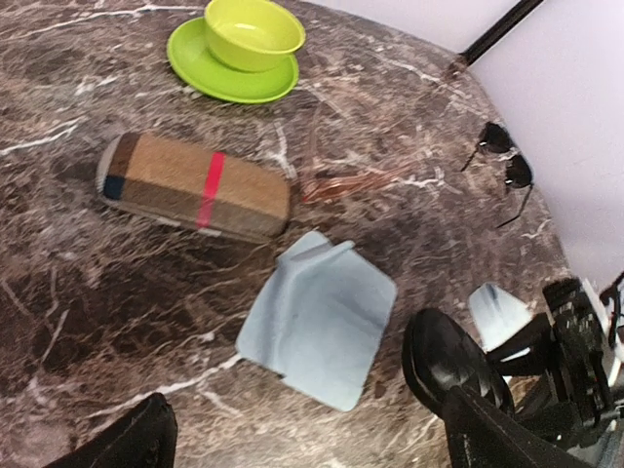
Would the green bowl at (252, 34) remain out ahead of the end effector after it moves 8 in forward? Answer in JSON.
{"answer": true}
Would the brown case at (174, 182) remain out ahead of the end effector after it moves 9 in forward? Answer in JSON.
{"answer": false}
how far to strafe and how far to raise or lower to aim at the green bowl
[inches] Answer in JSON. Positive means right and up.
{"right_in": -2.7, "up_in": 6.5}
distance left right from fingers to the brown case, in inches? Answer in JSON. Count right as positive.
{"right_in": -3.8}
